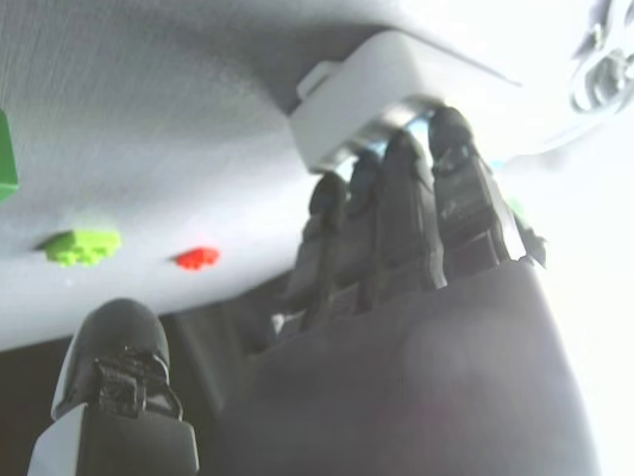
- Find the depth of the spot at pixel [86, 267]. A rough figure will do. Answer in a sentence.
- The camera sees the spot at pixel [86, 267] at a depth of 320 mm.
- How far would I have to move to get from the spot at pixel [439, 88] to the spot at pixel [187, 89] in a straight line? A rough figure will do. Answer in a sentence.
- The 3D distance between the spot at pixel [439, 88] and the spot at pixel [187, 89] comes to 101 mm.
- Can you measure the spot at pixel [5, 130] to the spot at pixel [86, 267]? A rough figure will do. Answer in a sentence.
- The direct distance between the spot at pixel [5, 130] and the spot at pixel [86, 267] works out to 227 mm.
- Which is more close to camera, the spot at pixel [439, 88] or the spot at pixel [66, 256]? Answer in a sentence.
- The nearer to the camera, of the spot at pixel [439, 88] and the spot at pixel [66, 256], is the spot at pixel [439, 88].
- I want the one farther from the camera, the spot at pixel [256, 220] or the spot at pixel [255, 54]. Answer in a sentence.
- Of the spot at pixel [256, 220] and the spot at pixel [255, 54], the one farther from the camera is the spot at pixel [256, 220].
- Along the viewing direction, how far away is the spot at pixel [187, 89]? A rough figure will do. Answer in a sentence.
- The spot at pixel [187, 89] has a depth from the camera of 151 mm.
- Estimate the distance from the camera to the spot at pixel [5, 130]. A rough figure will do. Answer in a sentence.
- The spot at pixel [5, 130] lies at roughly 121 mm from the camera.
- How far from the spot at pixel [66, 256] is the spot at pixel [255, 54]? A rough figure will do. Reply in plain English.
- Straight-line distance, the spot at pixel [255, 54] to the spot at pixel [66, 256]: 190 mm.
